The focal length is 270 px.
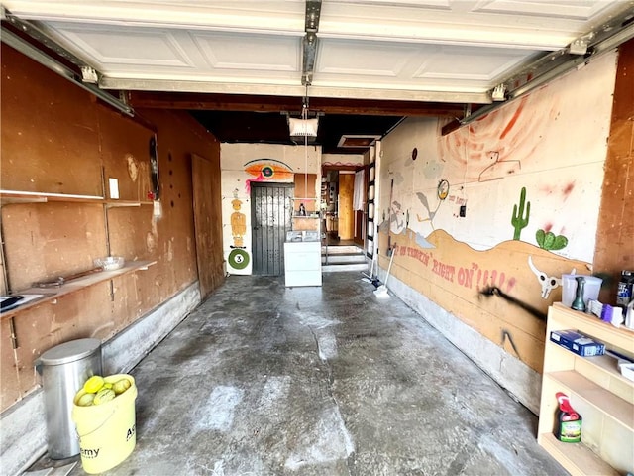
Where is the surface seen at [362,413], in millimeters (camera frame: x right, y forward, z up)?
(326, 1929, -1266)

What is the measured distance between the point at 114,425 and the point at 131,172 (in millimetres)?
2132

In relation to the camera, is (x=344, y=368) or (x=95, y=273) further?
(x=344, y=368)

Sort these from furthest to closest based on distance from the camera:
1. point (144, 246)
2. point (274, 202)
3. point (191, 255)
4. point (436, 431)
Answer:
1. point (274, 202)
2. point (191, 255)
3. point (144, 246)
4. point (436, 431)

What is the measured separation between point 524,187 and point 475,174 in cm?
60

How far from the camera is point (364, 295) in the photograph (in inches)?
179

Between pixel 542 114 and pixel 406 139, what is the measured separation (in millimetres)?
2375

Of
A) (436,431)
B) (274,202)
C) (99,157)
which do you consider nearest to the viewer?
(436,431)

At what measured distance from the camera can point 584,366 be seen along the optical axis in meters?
1.61

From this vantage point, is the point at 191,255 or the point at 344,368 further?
the point at 191,255

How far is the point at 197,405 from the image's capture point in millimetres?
2006

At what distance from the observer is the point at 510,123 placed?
217cm

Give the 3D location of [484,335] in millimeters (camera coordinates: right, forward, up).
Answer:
(1542, 2445, -896)

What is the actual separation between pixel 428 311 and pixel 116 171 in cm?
375

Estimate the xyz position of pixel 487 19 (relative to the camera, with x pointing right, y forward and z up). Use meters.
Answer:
(0.82, 1.28, 1.05)

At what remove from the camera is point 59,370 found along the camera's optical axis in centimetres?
153

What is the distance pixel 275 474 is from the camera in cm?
147

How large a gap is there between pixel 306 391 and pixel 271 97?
2.62 m

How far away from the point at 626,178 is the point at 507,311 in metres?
1.22

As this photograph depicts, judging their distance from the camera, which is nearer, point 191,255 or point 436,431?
point 436,431

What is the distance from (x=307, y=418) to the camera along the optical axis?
73.6 inches

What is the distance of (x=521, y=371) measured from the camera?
2.04m

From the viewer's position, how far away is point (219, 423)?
1.83 meters
